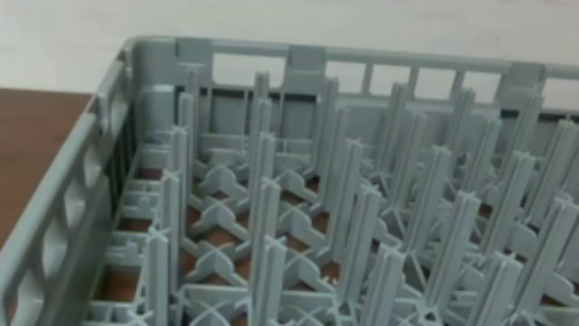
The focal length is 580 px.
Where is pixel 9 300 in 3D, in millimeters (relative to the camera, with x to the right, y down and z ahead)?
(-100, 49, 195)

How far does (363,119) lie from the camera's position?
1.579ft

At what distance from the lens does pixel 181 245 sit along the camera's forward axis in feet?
1.210

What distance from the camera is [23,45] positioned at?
564 millimetres

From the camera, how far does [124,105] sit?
41.7cm

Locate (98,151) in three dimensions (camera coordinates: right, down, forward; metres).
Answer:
(-0.114, -0.007, 0.333)

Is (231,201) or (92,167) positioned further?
(231,201)

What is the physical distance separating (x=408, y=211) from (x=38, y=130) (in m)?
0.339

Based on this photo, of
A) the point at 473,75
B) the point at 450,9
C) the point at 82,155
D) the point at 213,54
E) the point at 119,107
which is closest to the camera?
the point at 82,155

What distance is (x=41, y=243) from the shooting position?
232 mm

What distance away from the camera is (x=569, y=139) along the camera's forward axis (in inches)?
16.25

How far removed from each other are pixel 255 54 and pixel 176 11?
13.5 cm

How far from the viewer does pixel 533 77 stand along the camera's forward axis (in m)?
0.479

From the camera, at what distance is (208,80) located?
48.0cm

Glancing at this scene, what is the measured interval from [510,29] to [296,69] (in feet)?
0.815

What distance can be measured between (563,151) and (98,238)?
0.318m

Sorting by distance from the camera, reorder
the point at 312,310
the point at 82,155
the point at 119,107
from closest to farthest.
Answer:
the point at 82,155
the point at 312,310
the point at 119,107

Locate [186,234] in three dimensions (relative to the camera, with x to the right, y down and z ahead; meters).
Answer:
(-0.072, 0.050, 0.391)

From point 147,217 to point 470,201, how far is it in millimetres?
221

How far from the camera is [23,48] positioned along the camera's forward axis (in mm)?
566

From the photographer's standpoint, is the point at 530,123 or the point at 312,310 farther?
the point at 530,123

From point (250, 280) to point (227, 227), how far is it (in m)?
0.073

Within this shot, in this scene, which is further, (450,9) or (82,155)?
(450,9)
